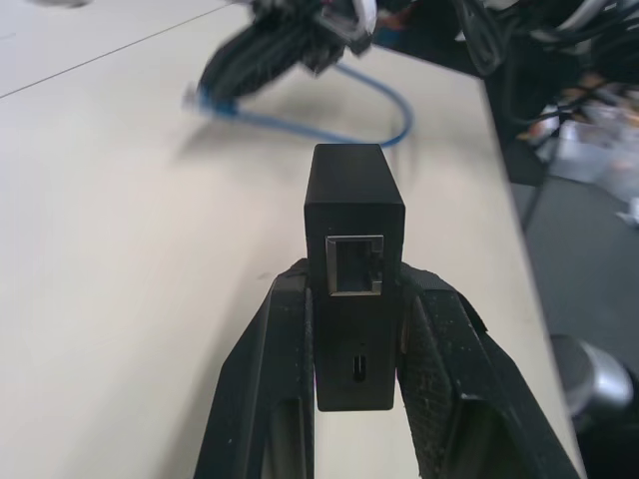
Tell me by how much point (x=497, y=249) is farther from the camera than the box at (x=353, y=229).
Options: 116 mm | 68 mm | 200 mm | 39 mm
200 mm
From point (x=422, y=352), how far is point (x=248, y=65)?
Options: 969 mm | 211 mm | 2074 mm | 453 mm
211 mm
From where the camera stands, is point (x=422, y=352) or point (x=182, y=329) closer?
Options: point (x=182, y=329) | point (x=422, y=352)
point (x=422, y=352)
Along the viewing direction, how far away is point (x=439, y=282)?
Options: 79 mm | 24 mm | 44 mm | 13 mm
79 mm
